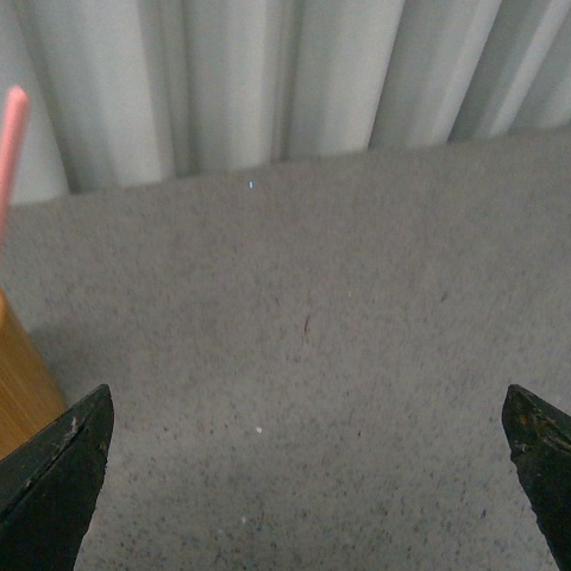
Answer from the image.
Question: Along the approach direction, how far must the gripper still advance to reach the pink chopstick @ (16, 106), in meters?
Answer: 0.131 meters

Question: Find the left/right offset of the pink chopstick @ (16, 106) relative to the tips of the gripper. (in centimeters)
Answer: left 11.0 centimeters

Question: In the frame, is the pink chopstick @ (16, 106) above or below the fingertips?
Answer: above

